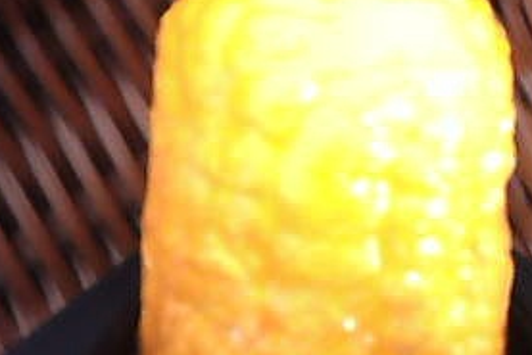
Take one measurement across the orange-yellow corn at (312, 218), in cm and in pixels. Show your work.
Actual size ≈ 3.7 cm
Edge pixels: (143, 214), (507, 224)
Apparent size = √((507 - 143)² + (224 - 214)²) = 364 px
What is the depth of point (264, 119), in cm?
8.1
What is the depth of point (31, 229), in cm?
13.8
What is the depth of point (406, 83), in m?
0.081
